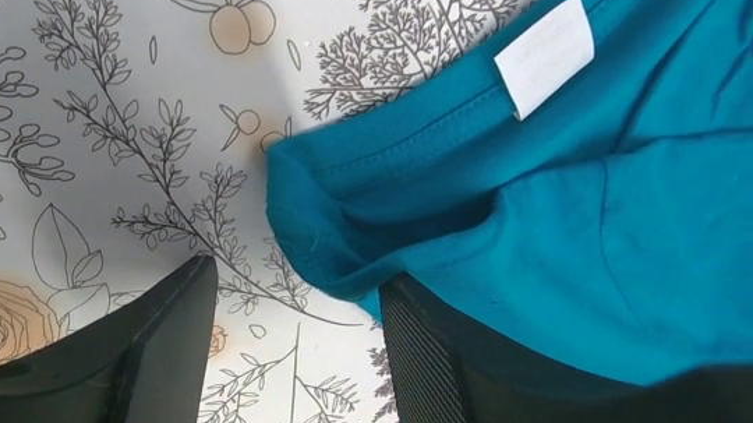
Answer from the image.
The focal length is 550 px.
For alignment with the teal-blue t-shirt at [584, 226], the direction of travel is right.
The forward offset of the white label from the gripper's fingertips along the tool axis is 4cm.
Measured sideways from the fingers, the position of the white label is 7cm right.
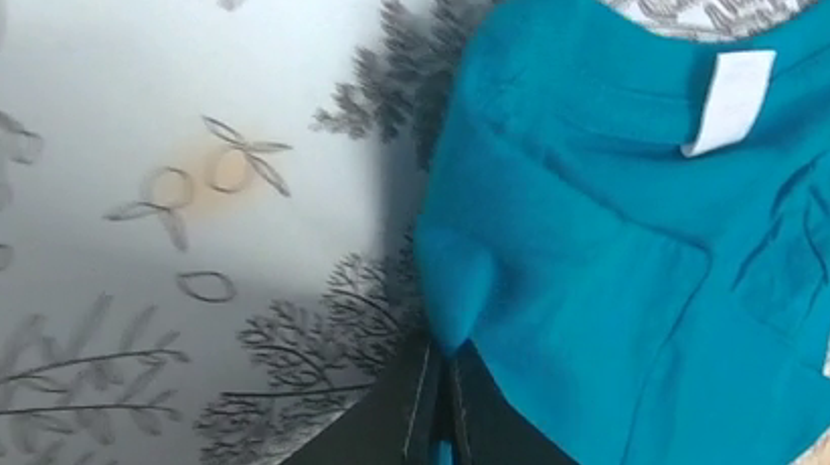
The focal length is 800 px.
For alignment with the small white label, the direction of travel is right.
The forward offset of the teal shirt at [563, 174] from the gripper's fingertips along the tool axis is 3cm.
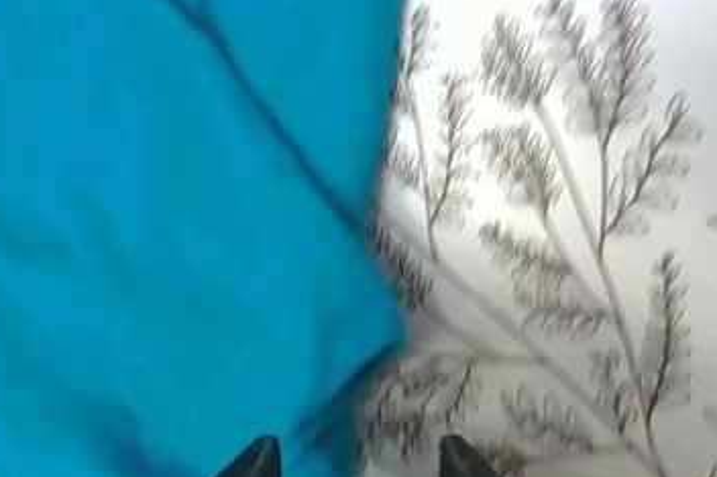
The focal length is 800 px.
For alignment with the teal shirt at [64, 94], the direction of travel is left.
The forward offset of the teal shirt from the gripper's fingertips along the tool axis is 8cm.
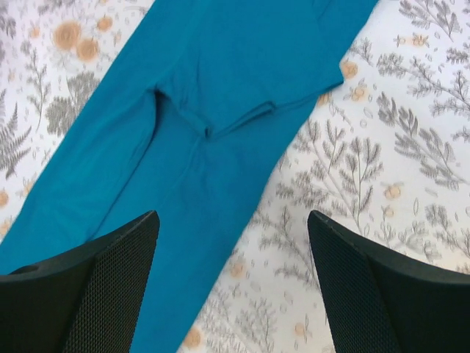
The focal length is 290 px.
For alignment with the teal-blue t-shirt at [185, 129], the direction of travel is left.
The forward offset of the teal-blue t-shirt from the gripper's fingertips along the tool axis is 16cm.
